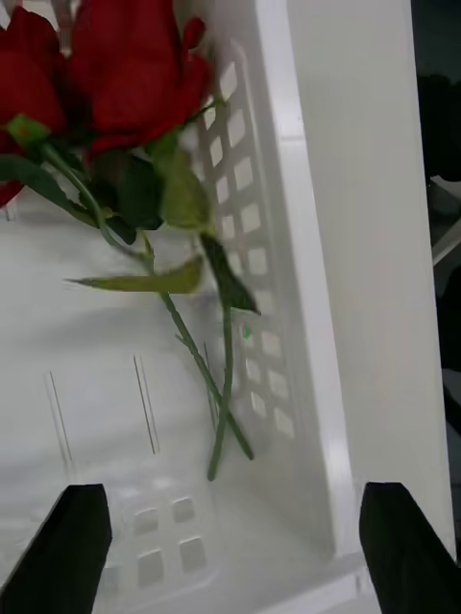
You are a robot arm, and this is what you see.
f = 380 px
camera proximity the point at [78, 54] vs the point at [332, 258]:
point at [78, 54]
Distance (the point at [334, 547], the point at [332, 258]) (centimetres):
20.2
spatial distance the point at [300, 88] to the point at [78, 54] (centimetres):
17.1
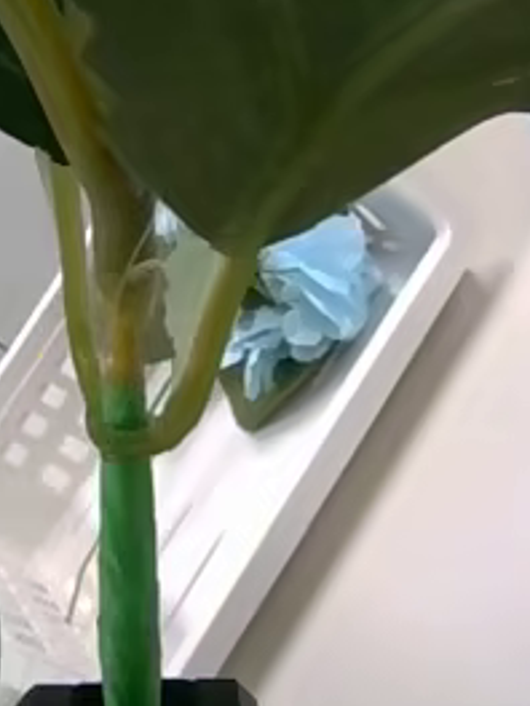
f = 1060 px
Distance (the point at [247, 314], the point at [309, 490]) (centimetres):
12.2
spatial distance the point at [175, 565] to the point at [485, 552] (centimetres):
21.8
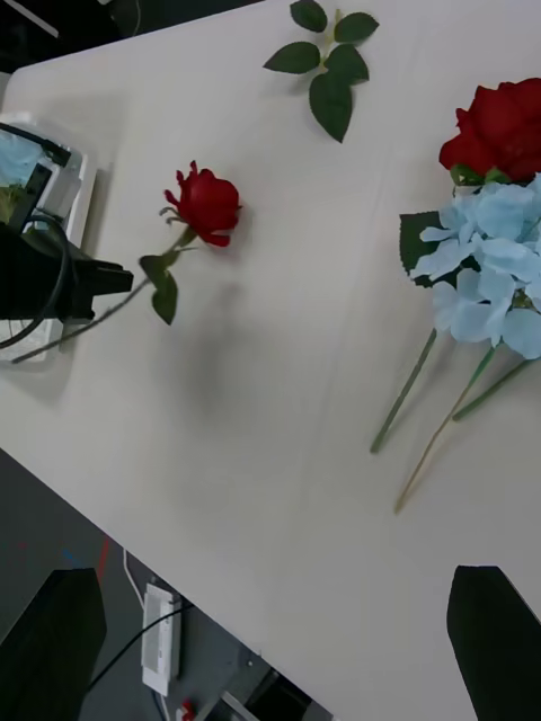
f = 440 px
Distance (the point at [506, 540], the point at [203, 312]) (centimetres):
39.2
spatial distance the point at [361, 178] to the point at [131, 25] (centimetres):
206.4
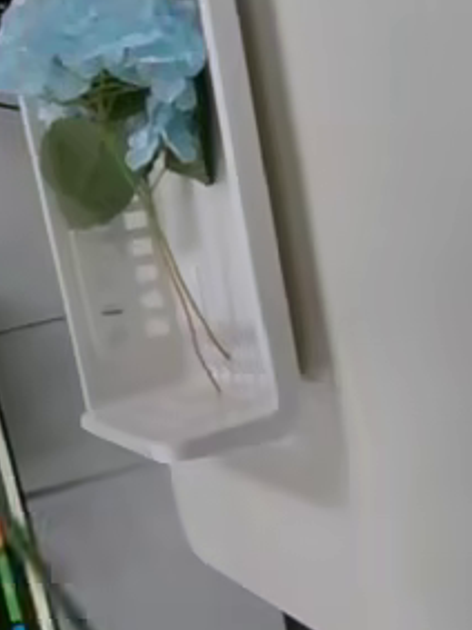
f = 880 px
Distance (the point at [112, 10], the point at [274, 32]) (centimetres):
10.7
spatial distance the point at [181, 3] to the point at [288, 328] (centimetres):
23.4
